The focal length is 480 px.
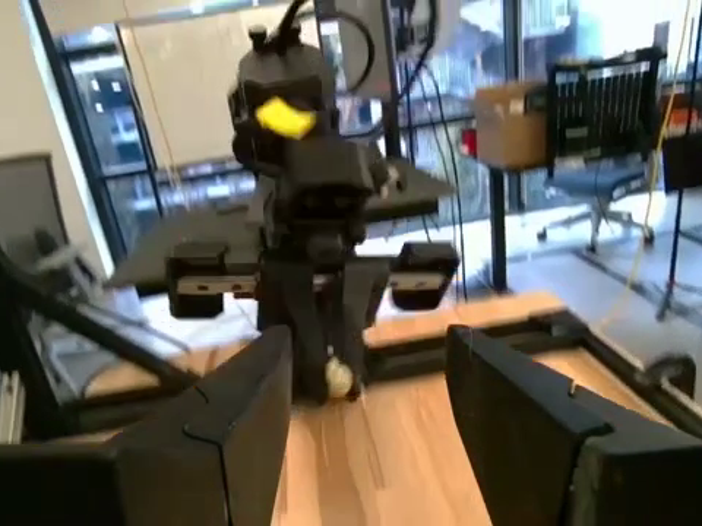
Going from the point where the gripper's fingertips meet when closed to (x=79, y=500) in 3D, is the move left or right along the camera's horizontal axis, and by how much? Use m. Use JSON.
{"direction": "left", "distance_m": 0.026}

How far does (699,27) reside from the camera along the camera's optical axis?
3.429m

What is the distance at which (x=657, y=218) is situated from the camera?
3.247 meters

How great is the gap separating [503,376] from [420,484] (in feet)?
1.453

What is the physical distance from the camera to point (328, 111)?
322 millimetres

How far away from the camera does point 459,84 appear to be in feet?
11.002

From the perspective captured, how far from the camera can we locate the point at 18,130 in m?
2.800

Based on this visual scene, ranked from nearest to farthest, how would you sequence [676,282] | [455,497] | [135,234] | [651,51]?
1. [455,497]
2. [651,51]
3. [676,282]
4. [135,234]

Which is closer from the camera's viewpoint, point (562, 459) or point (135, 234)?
point (562, 459)

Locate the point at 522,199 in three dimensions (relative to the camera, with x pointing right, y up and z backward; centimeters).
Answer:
(127.3, 47.4, -357.3)

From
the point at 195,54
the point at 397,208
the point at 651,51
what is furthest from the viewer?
the point at 195,54

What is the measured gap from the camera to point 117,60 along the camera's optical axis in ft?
10.040

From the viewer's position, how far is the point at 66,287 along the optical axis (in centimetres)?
208.7

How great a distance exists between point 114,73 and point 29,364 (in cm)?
312.1

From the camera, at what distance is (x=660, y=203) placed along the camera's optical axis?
10.885ft

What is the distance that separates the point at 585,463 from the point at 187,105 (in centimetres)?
314.0

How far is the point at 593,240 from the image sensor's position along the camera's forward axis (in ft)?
10.509

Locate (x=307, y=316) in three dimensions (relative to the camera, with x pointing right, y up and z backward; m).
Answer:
(-0.027, -0.033, -0.290)

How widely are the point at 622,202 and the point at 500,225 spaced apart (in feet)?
4.219

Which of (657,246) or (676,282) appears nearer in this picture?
(676,282)

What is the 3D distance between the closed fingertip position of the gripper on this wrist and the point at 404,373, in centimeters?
55.2

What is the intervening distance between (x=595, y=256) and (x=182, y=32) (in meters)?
2.900

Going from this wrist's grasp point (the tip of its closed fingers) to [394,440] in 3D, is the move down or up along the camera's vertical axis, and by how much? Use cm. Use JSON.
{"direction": "down", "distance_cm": 18.0}

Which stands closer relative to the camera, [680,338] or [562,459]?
[562,459]

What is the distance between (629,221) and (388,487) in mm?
3354

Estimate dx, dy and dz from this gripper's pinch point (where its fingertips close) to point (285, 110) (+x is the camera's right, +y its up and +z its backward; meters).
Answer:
(-0.049, 0.118, -0.198)

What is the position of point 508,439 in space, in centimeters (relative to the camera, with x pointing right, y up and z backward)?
(2.5, -2.8, -7.7)
